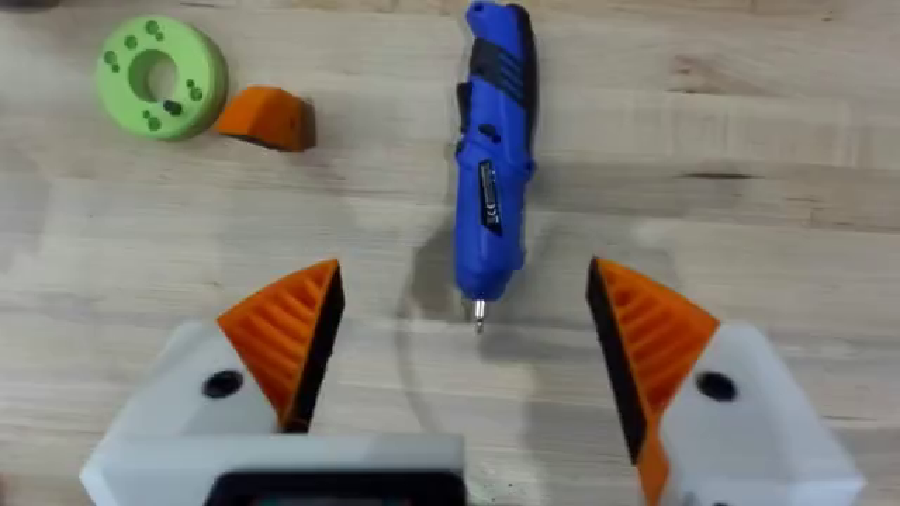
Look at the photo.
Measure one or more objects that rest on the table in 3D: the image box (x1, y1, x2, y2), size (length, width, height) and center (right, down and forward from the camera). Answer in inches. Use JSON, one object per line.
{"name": "orange plastic part", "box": [215, 86, 315, 152], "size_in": [1.5, 1.1, 3.4], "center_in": [-4.6, -3.5, 13.6]}

